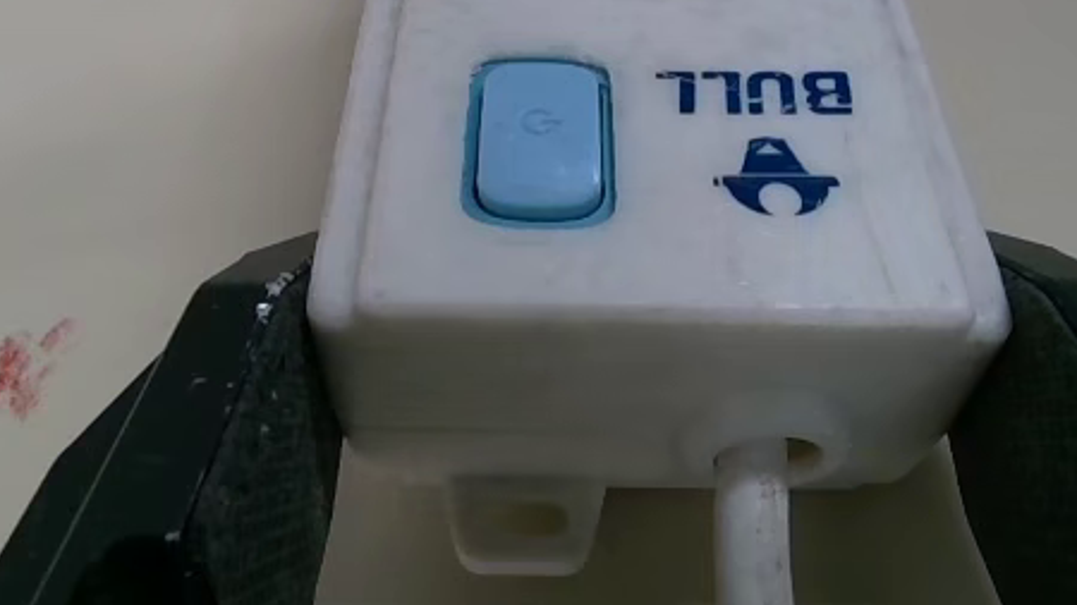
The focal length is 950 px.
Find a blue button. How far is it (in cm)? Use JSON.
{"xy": [542, 144], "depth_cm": 8.1}
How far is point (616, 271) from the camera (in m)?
0.074
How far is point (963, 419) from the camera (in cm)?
8.4
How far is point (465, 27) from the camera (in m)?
0.092
